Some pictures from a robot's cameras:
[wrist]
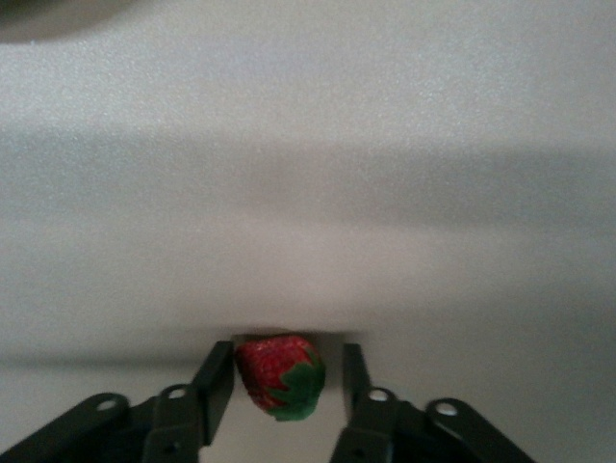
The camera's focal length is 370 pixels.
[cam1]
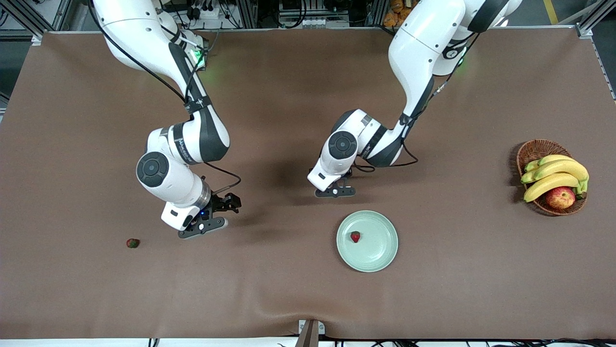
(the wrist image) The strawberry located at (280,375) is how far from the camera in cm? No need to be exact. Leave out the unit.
13
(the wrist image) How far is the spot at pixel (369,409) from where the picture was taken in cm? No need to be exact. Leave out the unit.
11
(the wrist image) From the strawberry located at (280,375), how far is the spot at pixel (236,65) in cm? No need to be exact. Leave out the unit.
11
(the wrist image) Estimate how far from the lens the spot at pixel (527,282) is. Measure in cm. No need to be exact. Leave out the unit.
16
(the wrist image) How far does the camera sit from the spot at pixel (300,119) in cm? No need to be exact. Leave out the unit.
14
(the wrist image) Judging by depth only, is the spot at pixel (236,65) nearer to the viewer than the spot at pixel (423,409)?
yes
